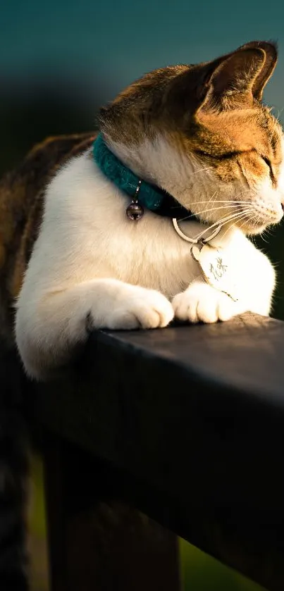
| object length the metal pet tag | 4.0 centimeters |
